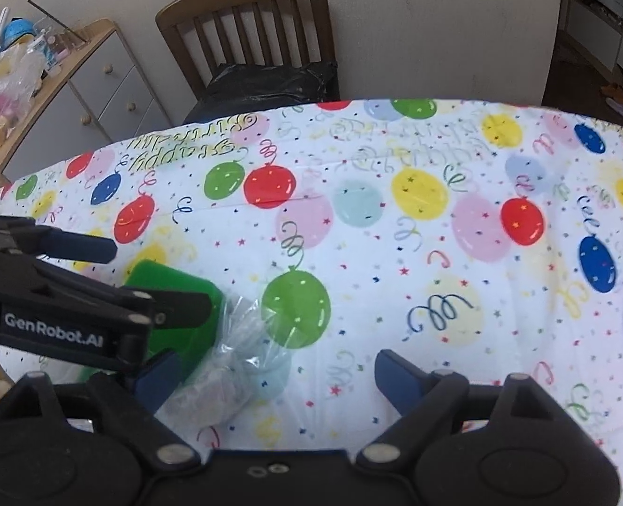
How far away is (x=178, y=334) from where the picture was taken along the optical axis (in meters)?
0.172

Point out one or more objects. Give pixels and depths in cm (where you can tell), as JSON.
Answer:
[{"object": "green sponge", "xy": [187, 345], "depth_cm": 17.1}, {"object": "crumpled clear plastic bag", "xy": [231, 365]}]

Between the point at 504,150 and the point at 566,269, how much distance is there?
0.116 metres

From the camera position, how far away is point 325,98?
798 mm

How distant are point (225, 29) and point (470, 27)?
0.691m

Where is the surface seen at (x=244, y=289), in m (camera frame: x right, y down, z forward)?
(-0.044, 0.024, 0.227)

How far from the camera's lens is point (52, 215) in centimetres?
31.4

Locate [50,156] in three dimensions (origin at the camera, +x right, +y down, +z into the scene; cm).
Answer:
(-50.0, -19.9, 52.3)

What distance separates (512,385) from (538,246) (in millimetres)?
169

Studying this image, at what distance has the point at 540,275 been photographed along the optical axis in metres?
0.198

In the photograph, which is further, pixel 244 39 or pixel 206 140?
pixel 244 39

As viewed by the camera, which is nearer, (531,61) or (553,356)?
(553,356)

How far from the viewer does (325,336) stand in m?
0.203

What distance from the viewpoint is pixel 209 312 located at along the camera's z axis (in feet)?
0.566

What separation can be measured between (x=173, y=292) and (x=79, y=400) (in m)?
0.082

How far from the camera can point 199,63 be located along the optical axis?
0.868 metres

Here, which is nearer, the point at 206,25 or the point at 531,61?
the point at 206,25

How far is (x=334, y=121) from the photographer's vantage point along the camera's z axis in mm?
304
